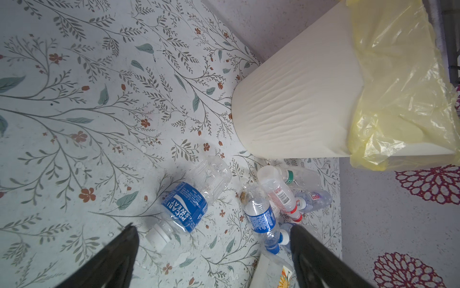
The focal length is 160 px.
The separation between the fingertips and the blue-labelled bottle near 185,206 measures 0.154 m.
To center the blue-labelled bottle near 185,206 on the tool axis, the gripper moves 0.043 m left and 0.096 m down.
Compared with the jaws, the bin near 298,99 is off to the right.
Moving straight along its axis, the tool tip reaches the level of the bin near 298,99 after 0.196 m.
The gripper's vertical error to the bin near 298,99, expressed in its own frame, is 0.030 m up.
